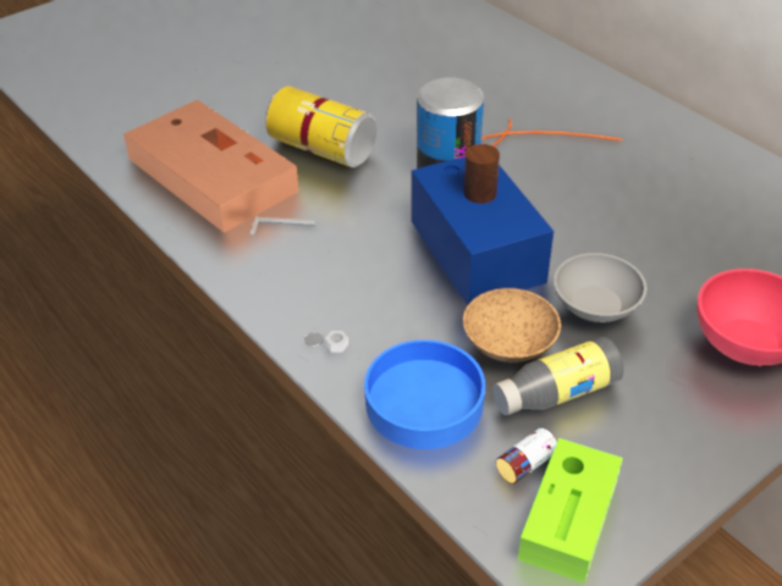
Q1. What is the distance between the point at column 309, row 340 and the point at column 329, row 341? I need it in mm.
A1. 24

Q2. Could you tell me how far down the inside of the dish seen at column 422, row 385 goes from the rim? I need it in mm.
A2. 24

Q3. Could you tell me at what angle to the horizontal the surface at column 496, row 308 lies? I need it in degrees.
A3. 51

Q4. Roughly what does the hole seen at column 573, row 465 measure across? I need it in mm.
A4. 18

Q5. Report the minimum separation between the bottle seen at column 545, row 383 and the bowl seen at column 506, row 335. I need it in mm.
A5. 6

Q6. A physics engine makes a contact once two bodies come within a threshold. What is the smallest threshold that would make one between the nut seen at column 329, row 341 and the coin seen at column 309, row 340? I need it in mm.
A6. 5

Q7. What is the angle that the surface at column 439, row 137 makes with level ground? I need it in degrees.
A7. 90

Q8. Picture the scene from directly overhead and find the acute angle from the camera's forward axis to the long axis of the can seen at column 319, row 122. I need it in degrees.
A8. 58

